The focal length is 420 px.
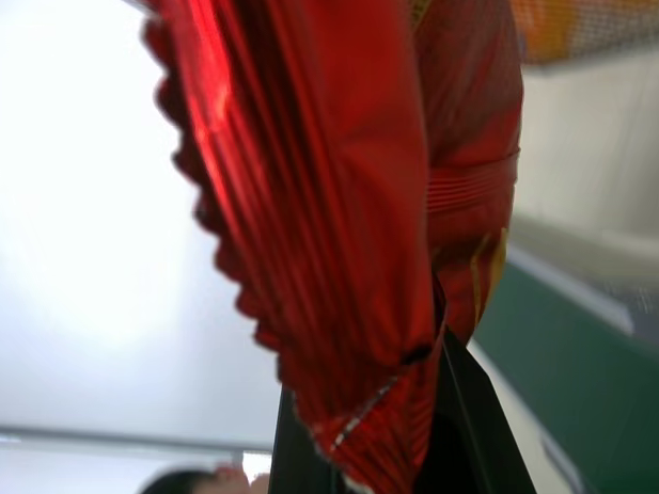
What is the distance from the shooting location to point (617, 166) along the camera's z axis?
0.319 metres

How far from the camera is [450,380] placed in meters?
0.069

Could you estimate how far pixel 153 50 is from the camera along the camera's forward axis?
6.1 cm

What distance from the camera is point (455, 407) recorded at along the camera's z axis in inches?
2.56
